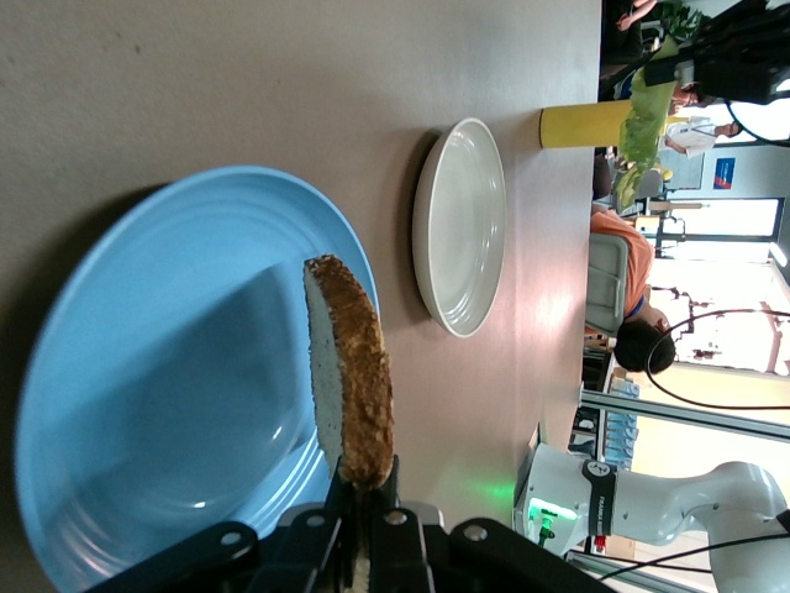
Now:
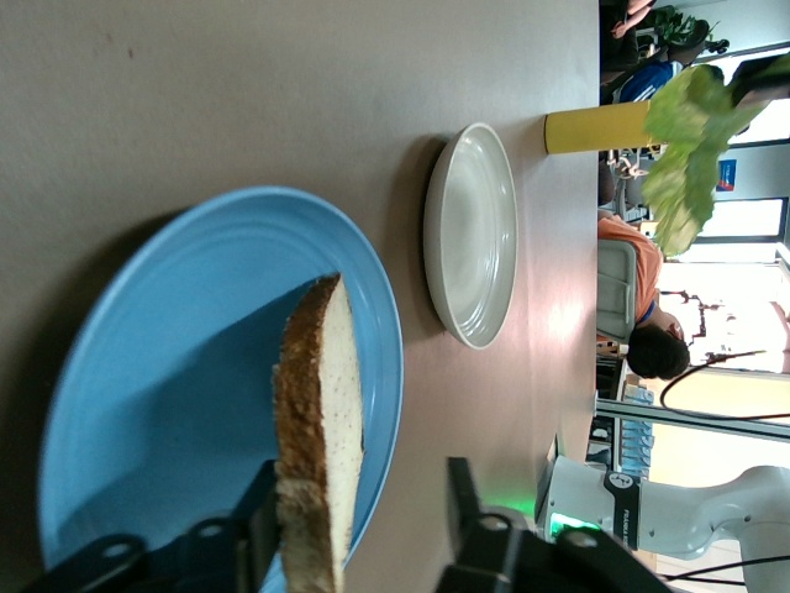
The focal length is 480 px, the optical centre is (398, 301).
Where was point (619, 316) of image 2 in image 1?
[608, 310]
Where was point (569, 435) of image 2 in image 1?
[552, 424]
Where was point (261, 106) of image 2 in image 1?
[258, 99]
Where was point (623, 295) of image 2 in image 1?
[614, 290]
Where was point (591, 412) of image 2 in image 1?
[576, 402]
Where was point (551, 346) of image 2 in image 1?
[537, 337]
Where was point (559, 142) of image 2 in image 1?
[554, 137]
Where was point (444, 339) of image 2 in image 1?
[430, 326]
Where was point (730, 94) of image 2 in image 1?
moved
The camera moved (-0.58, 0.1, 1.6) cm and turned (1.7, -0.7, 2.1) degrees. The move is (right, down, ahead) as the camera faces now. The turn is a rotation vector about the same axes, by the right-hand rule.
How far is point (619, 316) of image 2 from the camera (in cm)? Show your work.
In image 1: (608, 310)
Lens distortion: small
With the camera's turn undone = (608, 310) rotated by (-1.7, 0.7, -2.1) degrees = (616, 316)
Parallax in x = 616 − 619 = -3 px, too small to triangulate
Depth by eye ≈ 194.3 cm
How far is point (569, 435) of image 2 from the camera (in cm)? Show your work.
In image 1: (552, 424)
Lens distortion: small
With the camera's turn undone = (552, 424) rotated by (-1.7, 0.7, -2.1) degrees = (564, 434)
Parallax in x = 564 − 569 = -5 px, too small to triangulate
Depth by eye ≈ 110.6 cm
